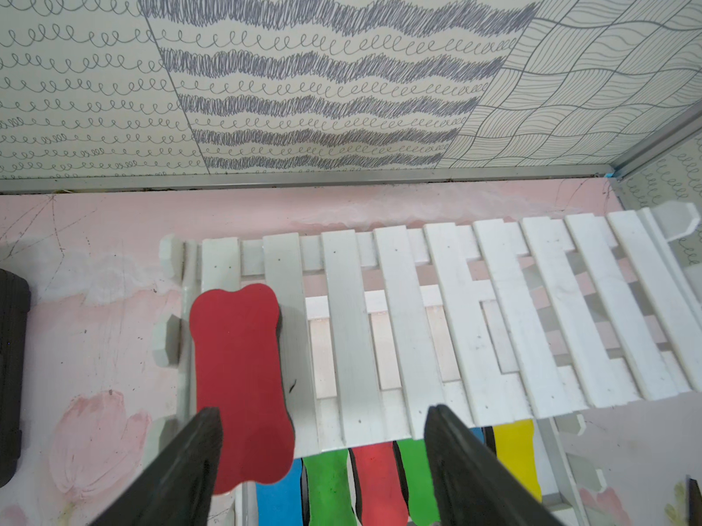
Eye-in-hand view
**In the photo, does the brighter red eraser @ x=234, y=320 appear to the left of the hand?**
Yep

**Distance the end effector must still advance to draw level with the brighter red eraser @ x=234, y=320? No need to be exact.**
4 centimetres

